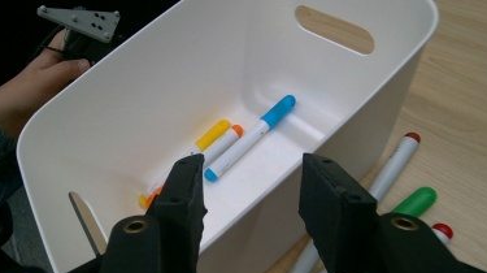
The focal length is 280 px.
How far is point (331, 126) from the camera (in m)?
0.294
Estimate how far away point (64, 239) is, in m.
0.169
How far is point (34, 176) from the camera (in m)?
0.196
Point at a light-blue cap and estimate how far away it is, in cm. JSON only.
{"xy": [277, 113], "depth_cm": 31.2}
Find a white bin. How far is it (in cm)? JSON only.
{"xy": [224, 55], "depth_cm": 29.6}
